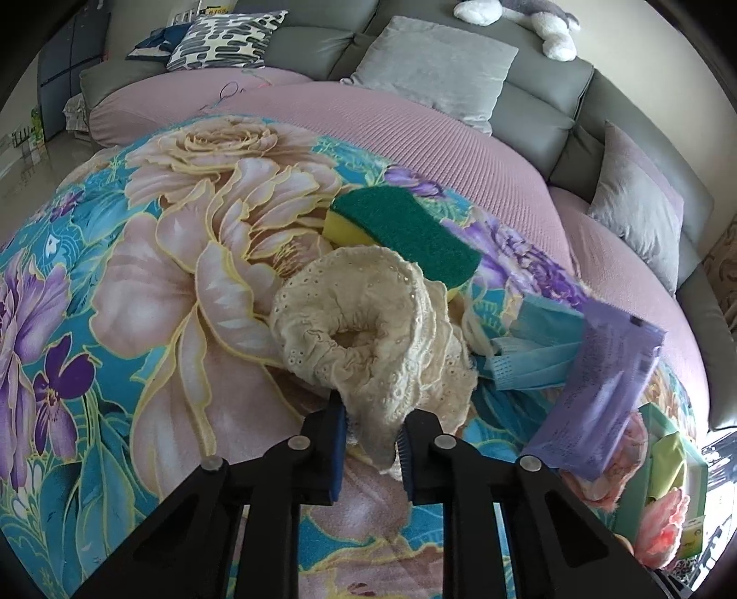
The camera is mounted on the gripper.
Input: How far is the spot at pixel (127, 355) from where the picture was taken, in cm? Roughly is fine. Number only.
Output: 11
Input: How far from the camera would you say the spot at pixel (218, 408) is, in cm? Roughly is fine. Number only.
Output: 12
Input: How far into the scene is the spot at pixel (405, 526), counting from the camera, in cm? Roughly is fine. Number only.
Output: 10
Input: Find the distance between the spot at pixel (301, 126) and the camera. Use cm. Roughly is fine. Number only.
Output: 31
Input: From the camera, how far is the spot at pixel (408, 141), in cm? Roughly is fine. Number only.
Output: 36
Input: the depth at the spot at pixel (211, 163), in cm? Roughly is fine. Number only.
Output: 20
Input: Quick one: depth of the spot at pixel (178, 496), in cm? Roughly is fine. Number only.
Output: 5
